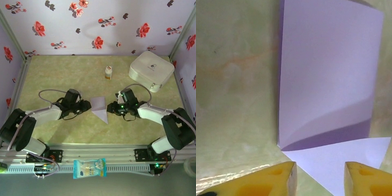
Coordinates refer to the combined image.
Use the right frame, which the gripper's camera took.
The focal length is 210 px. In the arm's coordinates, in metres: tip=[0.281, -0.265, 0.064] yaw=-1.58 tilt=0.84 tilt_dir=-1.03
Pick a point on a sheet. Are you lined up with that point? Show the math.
Sheet: at (329, 66)
Going straight down, the gripper lands at: (265, 133)
Error right in the picture ≈ 0.054 m
Error up in the picture ≈ 0.042 m
Picture right, in the arm's axes = (cos(yaw), sin(yaw)) = (cos(-1.58), sin(-1.58)) = (-0.009, -1.000)
Picture up, in the arm's axes = (-sin(yaw), cos(yaw)) = (1.000, -0.009)
Move = error right × picture right + error up × picture up = 0.054 × (-0.009, -1.000) + 0.042 × (1.000, -0.009) = (0.042, -0.054) m
Goal = tip + move = (0.281, -0.265) + (0.042, -0.054) = (0.323, -0.319) m
Length of the move = √(0.042² + (-0.054)²) = 0.068 m
Lined up (within 0.02 m)? 0.068 ≥ 0.02, so no
